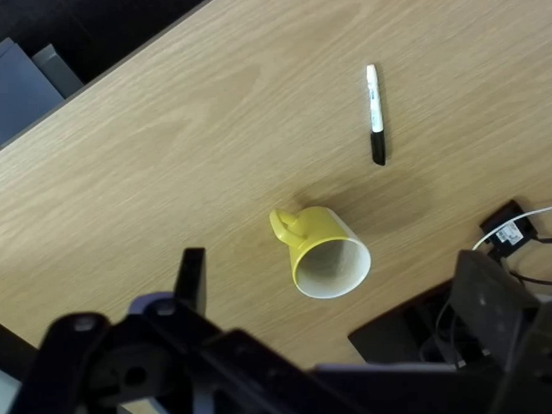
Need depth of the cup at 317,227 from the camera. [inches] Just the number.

22.5

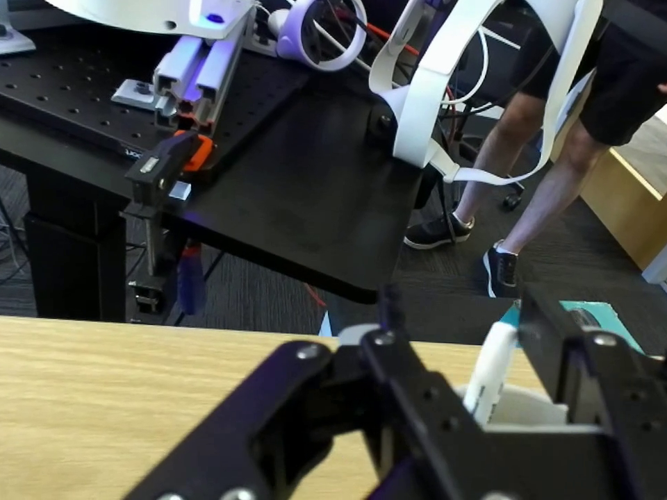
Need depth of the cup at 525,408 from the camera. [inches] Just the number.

7.4

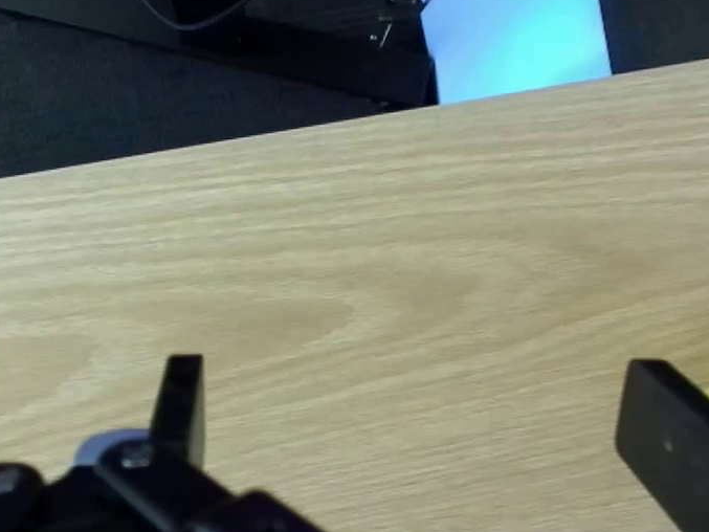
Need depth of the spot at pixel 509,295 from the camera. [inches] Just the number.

15.5

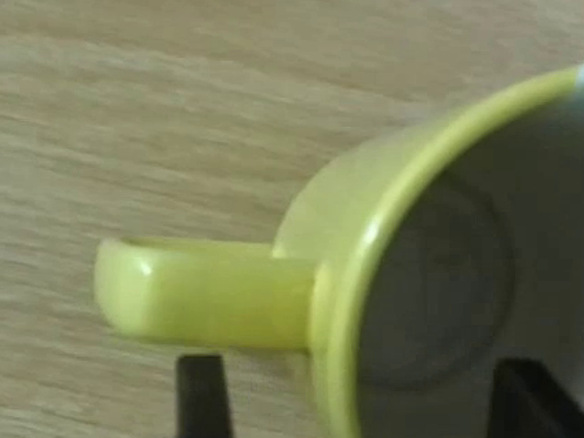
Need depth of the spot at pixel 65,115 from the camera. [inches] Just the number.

9.9

